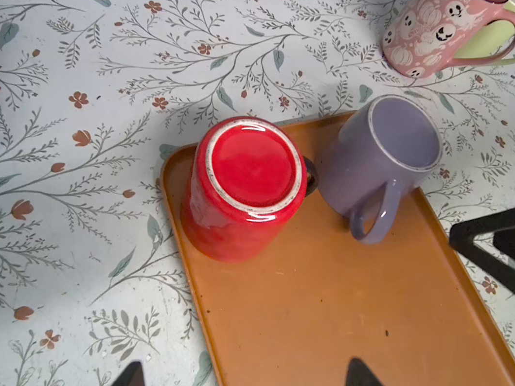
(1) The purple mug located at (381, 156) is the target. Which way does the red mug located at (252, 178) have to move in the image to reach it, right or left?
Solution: Right
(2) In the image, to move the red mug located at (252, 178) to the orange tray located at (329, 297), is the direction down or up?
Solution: Down
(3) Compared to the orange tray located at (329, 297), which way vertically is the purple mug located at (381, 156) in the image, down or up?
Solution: Up
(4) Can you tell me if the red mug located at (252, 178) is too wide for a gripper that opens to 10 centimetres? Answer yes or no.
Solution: No
